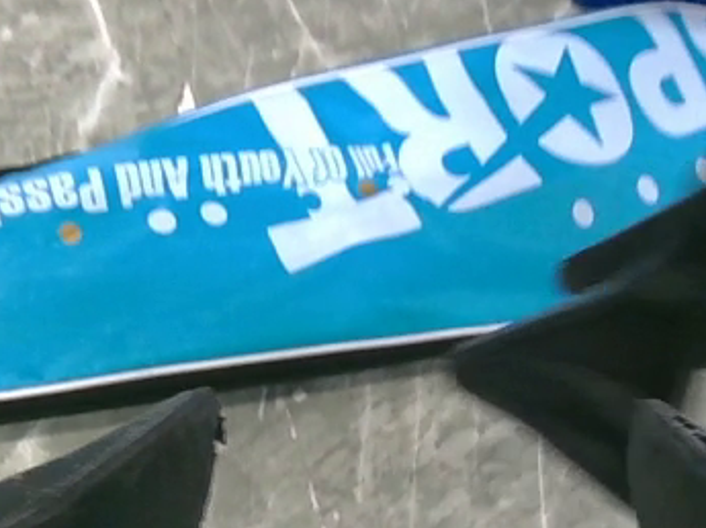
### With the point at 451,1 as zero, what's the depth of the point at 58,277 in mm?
around -188 millimeters

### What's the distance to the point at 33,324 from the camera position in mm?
around 338 millimeters

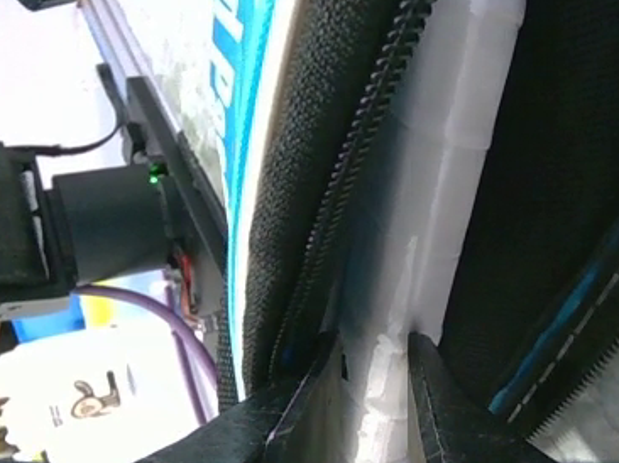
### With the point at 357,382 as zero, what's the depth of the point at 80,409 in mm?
around 633 millimeters

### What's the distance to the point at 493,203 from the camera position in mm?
around 135 millimeters

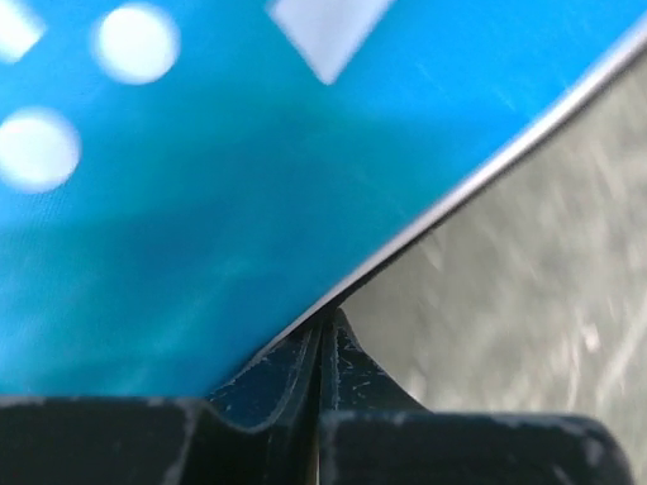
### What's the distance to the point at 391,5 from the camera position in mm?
around 137 millimeters

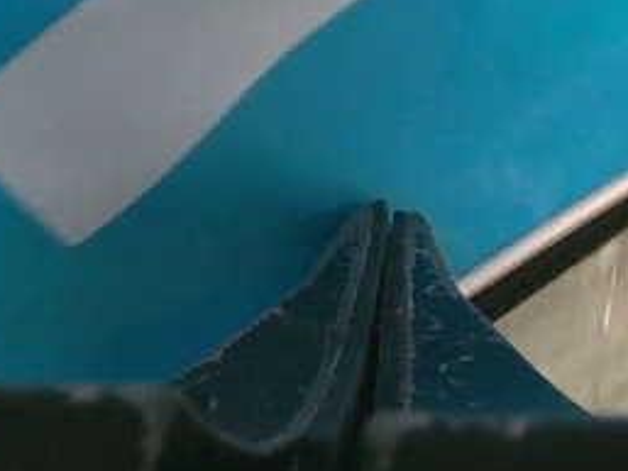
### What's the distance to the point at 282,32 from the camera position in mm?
around 149 millimeters

